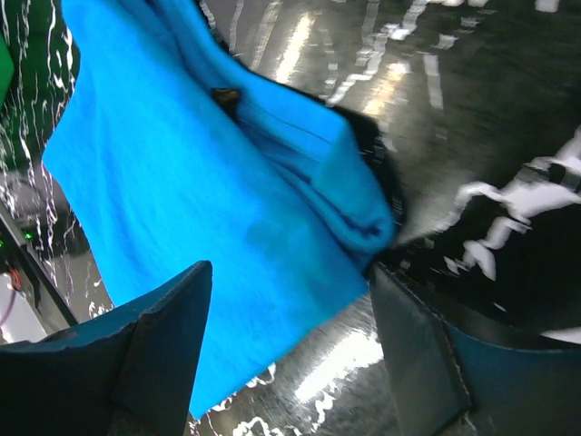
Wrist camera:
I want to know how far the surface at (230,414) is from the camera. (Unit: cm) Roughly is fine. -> 27 cm
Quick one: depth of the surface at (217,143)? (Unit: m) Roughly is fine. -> 0.15 m
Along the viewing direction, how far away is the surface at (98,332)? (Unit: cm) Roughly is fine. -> 8 cm
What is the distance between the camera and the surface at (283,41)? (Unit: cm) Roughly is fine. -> 15 cm
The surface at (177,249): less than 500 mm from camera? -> Yes
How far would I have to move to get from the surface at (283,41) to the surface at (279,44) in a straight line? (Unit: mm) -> 3 mm
